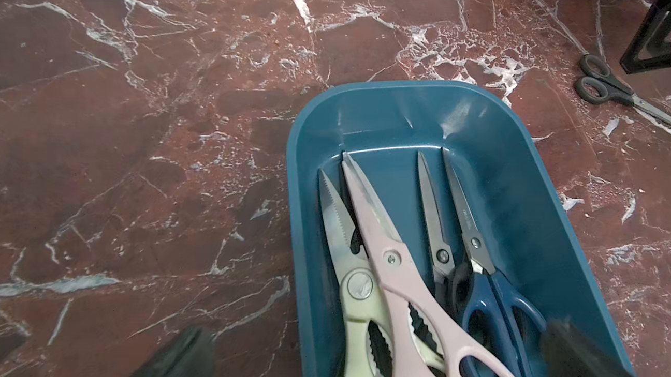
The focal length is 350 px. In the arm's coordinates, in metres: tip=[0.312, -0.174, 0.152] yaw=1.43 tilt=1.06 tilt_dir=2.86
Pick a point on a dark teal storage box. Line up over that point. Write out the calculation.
Dark teal storage box: pixel (396, 119)
Where the gripper would land: (321, 358)
Gap right in the picture ~ 0.042 m
Gap up in the picture ~ 0.148 m
Picture right, in the arm's axes = (cos(yaw), sin(yaw)) = (cos(1.43), sin(1.43)) = (0.140, 0.990)
Picture up, in the arm's axes = (-sin(yaw), cos(yaw)) = (-0.990, 0.140)
Move = gap right * picture right + gap up * picture up = 0.042 * (0.140, 0.990) + 0.148 * (-0.990, 0.140) = (-0.141, 0.062) m
Goal = tip + move = (0.312, -0.174) + (-0.141, 0.062) = (0.171, -0.112) m
Length of the move = sqrt((-0.141)**2 + 0.062**2) = 0.154 m
Lined up to begin with (within 0.02 m)? 0.154 >= 0.02, so no
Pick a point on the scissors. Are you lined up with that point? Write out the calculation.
Scissors: pixel (600, 86)
Where the gripper would land: (321, 358)
Gap right in the picture ~ 0.282 m
Gap up in the picture ~ 0.242 m
Picture right, in the arm's axes = (cos(yaw), sin(yaw)) = (cos(1.43), sin(1.43)) = (0.140, 0.990)
Picture up, in the arm's axes = (-sin(yaw), cos(yaw)) = (-0.990, 0.140)
Move = gap right * picture right + gap up * picture up = 0.282 * (0.140, 0.990) + 0.242 * (-0.990, 0.140) = (-0.200, 0.313) m
Goal = tip + move = (0.312, -0.174) + (-0.200, 0.313) = (0.112, 0.139) m
Length of the move = sqrt((-0.200)**2 + 0.313**2) = 0.371 m
Lined up (within 0.02 m)? 0.371 >= 0.02, so no
